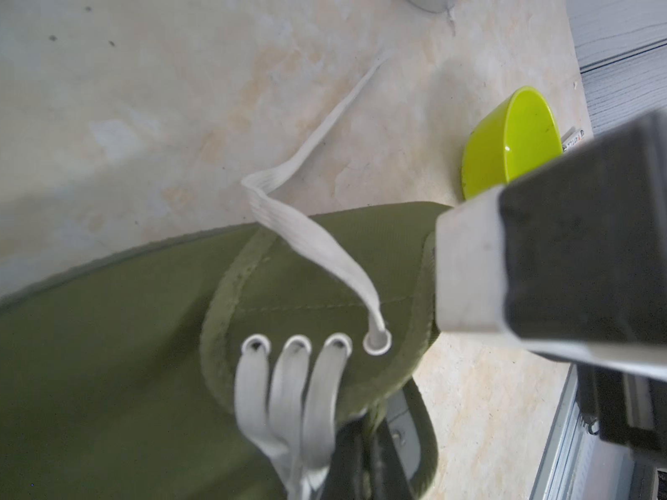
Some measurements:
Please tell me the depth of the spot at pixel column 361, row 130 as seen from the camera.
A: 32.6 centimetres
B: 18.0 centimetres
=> B
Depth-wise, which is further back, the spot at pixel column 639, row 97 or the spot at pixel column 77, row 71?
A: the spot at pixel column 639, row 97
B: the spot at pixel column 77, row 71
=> A
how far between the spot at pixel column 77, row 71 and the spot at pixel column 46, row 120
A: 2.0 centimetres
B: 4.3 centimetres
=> A
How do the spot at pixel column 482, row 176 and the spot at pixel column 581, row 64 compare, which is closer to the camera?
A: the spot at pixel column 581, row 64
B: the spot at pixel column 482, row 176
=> B
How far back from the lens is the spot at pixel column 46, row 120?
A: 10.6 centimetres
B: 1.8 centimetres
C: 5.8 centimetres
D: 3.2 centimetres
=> A
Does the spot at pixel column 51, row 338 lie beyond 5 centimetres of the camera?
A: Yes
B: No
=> A
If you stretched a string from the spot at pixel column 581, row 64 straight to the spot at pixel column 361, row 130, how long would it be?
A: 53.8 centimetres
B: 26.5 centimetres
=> A
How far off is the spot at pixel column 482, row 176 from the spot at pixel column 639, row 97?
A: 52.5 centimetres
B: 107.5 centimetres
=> A
